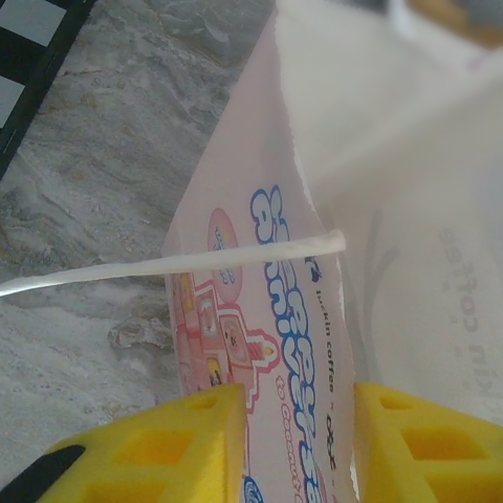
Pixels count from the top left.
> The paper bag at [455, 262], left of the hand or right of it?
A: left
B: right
B
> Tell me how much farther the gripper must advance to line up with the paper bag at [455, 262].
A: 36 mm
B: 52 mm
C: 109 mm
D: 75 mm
C
